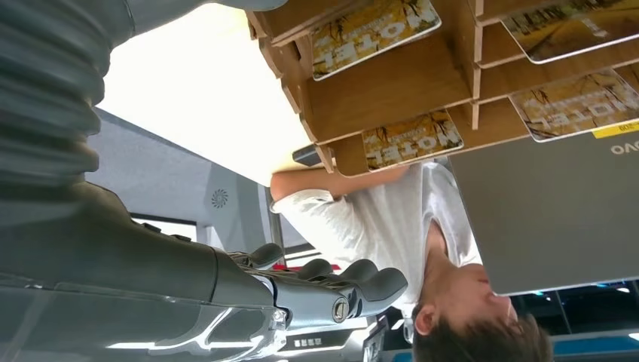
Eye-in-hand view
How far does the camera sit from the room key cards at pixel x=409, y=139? The depth is 18.0 centimetres.
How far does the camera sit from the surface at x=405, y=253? The depth is 64.7 centimetres.
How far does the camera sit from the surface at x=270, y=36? The depth is 15.3 centimetres.
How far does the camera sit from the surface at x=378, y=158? The depth is 17.9 centimetres.
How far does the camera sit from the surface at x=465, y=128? The depth is 19.7 centimetres.
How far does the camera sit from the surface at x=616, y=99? The depth is 15.4 centimetres.
